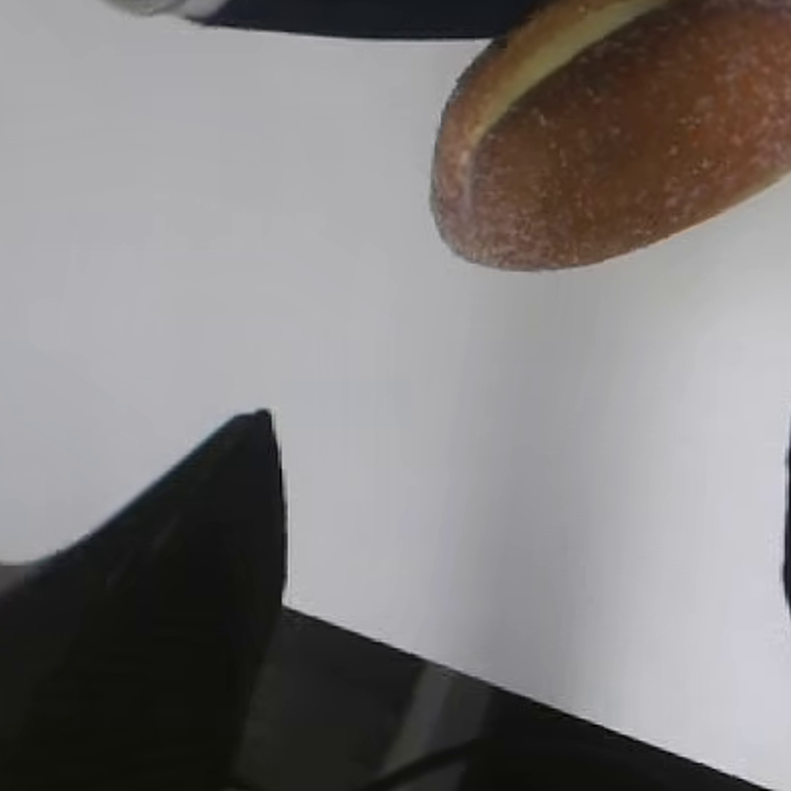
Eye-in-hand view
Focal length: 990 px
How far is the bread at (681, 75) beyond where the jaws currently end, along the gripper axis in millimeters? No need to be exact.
about 102 millimetres
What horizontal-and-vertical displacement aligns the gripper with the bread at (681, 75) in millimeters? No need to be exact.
32 millimetres to the right; 26 millimetres up
